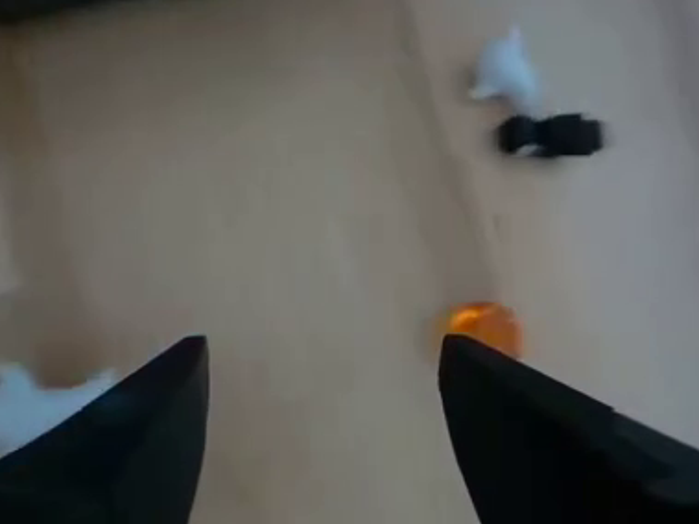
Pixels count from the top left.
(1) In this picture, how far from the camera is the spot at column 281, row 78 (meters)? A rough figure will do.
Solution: around 0.19 meters
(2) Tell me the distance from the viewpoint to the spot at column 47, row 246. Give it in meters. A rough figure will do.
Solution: around 0.15 meters
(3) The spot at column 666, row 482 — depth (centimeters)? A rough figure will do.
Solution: around 6 centimeters
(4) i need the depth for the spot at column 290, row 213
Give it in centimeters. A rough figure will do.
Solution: around 18 centimeters
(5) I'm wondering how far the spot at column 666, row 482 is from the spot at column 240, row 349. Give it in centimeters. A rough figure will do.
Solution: around 12 centimeters
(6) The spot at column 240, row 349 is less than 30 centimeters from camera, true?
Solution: yes
